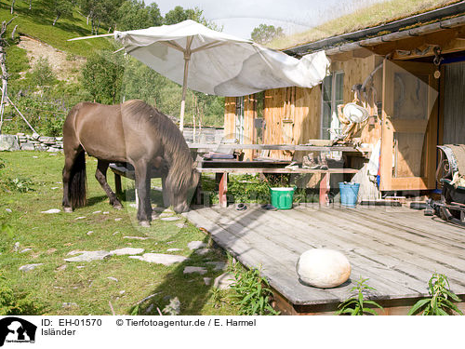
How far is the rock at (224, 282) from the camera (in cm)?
314.8
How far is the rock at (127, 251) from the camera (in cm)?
398.3
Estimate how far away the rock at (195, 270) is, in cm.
345.9
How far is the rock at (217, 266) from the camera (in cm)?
362.5
